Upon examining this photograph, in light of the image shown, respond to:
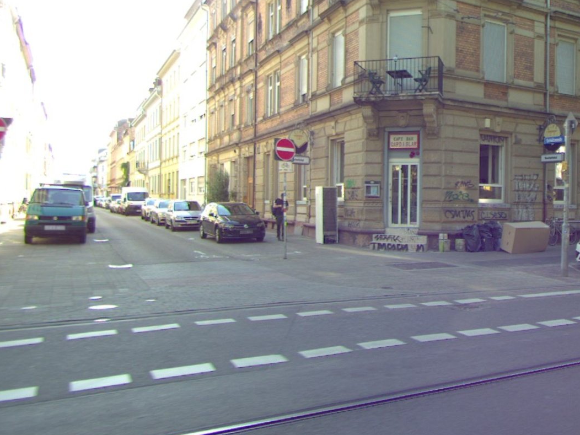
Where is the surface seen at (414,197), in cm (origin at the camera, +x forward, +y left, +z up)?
(1750, -410, 64)

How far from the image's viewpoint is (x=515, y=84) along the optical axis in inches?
704

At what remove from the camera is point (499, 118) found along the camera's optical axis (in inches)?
695

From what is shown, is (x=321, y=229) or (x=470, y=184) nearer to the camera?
(x=470, y=184)

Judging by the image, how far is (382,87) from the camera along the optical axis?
1752cm

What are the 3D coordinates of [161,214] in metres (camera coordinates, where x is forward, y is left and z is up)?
(32.63, 7.15, 0.17)

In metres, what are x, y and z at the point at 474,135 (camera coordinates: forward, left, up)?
(17.34, -6.15, 2.62)

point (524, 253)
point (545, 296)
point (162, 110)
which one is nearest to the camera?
point (545, 296)

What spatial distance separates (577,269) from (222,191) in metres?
25.0

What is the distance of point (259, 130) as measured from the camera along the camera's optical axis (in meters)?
27.8

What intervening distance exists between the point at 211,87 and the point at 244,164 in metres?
7.25

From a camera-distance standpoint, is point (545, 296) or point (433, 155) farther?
point (433, 155)

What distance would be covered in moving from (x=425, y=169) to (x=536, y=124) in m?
4.89

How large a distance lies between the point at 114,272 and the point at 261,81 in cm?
1798

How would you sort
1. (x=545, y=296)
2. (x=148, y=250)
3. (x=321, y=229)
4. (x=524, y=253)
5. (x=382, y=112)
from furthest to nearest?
(x=321, y=229) > (x=382, y=112) > (x=148, y=250) > (x=524, y=253) > (x=545, y=296)

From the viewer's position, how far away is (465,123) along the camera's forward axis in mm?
17154

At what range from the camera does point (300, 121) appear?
72.1ft

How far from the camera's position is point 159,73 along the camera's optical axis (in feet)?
198

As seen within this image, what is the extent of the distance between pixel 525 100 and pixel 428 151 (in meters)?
4.45

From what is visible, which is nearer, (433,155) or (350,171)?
(433,155)

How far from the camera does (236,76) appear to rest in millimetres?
31929

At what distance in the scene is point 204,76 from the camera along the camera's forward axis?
40748mm

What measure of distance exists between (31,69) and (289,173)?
41.6 metres
